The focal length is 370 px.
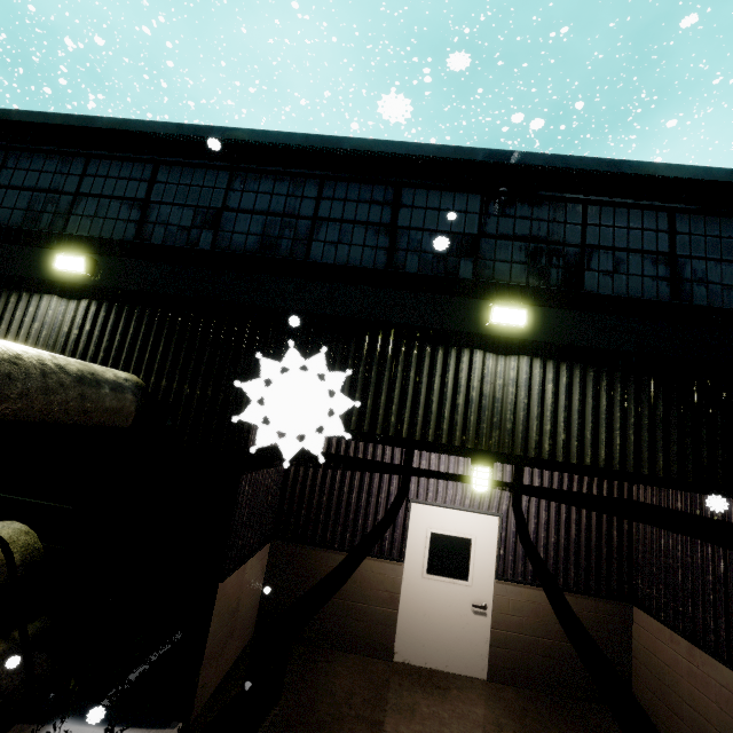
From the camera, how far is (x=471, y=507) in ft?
20.7

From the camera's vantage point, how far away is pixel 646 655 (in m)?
5.45

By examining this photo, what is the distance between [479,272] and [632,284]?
2.07m

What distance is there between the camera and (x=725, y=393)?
4.54m

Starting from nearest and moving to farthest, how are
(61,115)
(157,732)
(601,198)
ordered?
(157,732) → (601,198) → (61,115)

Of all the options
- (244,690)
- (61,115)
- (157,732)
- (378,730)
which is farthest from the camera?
(61,115)

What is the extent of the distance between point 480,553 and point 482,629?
113 centimetres

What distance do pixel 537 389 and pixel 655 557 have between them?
11.4 ft

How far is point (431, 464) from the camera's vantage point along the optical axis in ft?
21.3

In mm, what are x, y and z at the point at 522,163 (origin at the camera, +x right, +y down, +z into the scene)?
(2219, -2886, 5203)

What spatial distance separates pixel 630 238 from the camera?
17.0 feet

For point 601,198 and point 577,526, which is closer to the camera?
point 601,198

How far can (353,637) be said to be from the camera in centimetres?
600

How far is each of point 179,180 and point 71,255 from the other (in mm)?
1931

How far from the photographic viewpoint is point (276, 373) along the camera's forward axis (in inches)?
24.0

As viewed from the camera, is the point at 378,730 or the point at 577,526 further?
the point at 577,526

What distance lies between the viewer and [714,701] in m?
4.34

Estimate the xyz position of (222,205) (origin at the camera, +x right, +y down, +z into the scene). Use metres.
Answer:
(-2.22, -2.48, 5.65)

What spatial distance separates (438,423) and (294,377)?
4235 millimetres

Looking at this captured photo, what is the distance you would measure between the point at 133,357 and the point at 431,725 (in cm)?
622

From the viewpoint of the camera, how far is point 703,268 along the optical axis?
502 centimetres

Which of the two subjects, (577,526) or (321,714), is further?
(577,526)

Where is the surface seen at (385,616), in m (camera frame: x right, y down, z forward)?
(0.31, 4.12, 6.04)
